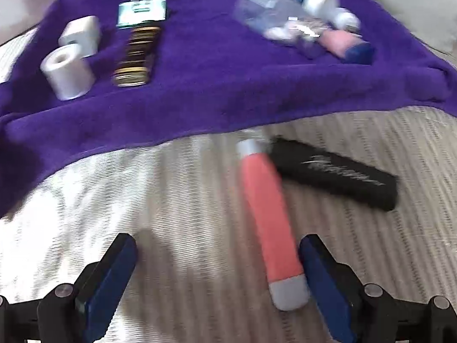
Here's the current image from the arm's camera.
What's the actual width across the coral pink tube? Tell me briefly.
Answer:
About 17 mm, judging by the image.
depth of the coral pink tube
Tell me briefly.
Answer:
Depth: 117 mm.
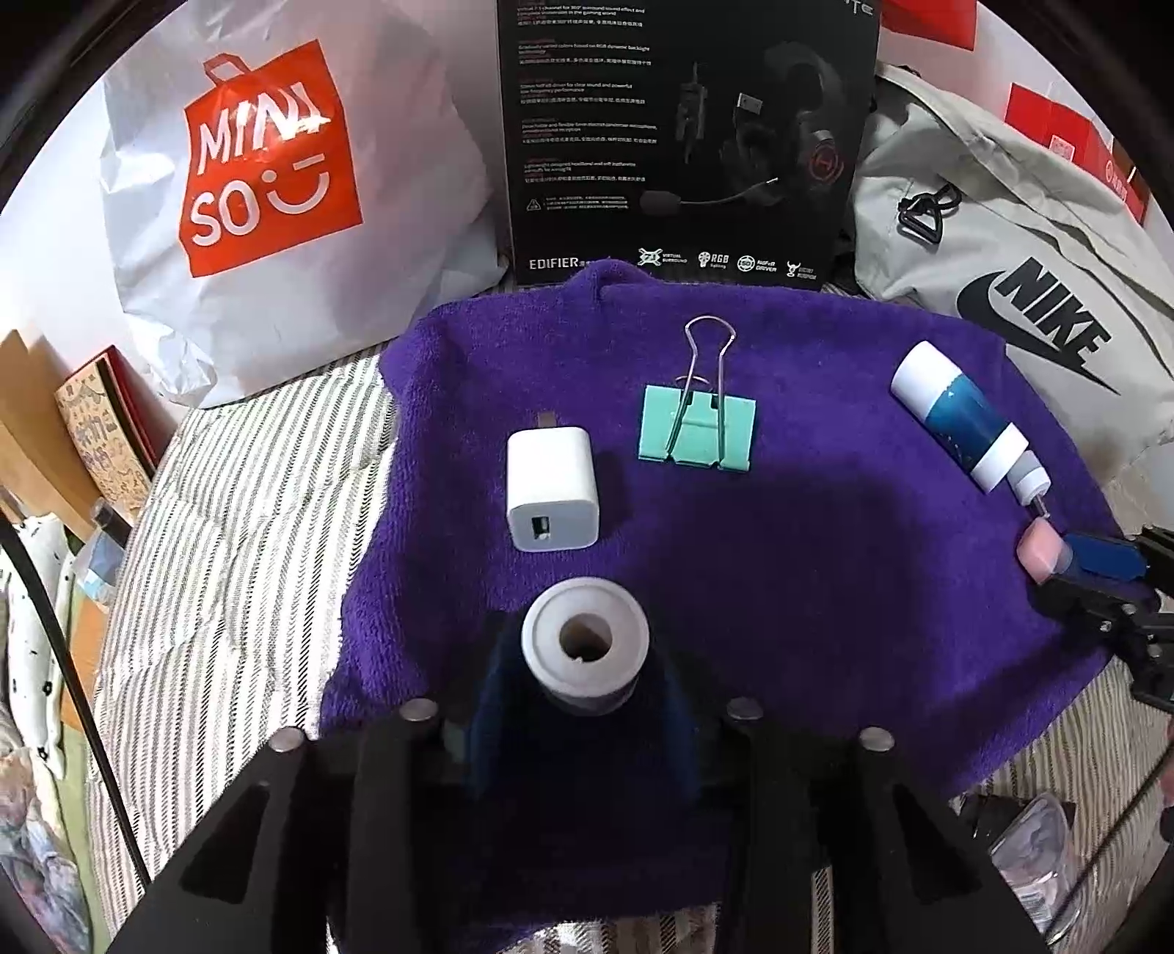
What's the actual width across the white USB charger? Tell me briefly.
Answer:
About 26 mm, judging by the image.
depth of the white USB charger
Tell me briefly.
Answer:
Depth: 125 mm.
